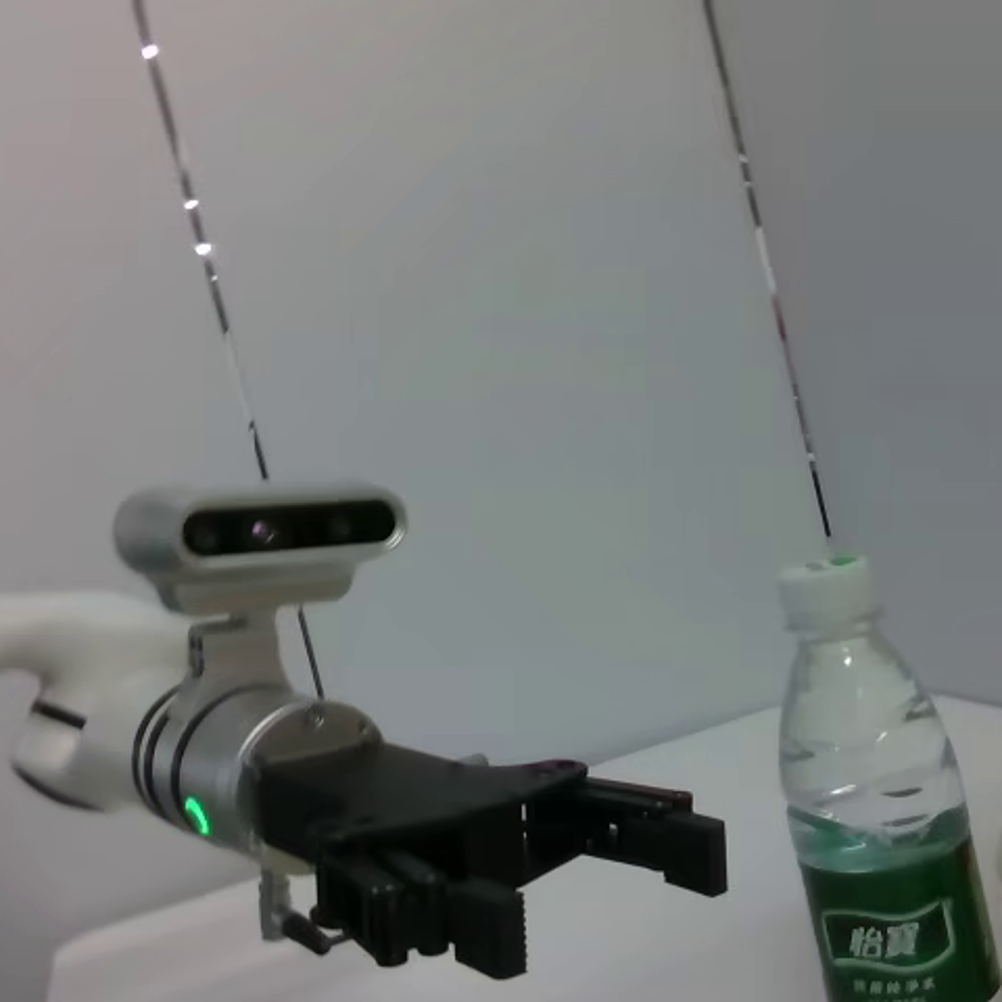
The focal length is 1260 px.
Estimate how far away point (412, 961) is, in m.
0.638
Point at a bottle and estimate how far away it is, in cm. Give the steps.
Pixel: (871, 783)
Opposite edges: (789, 803), (956, 770)
Apparent span = √((956 - 789)² + (803 - 770)²) = 170 px
True span ≈ 5.6 cm
Depth = focal length × true span / apparent span = 1260 × 5.6 / 170 = 41.5 cm
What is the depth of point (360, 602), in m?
0.883
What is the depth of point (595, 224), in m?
0.939
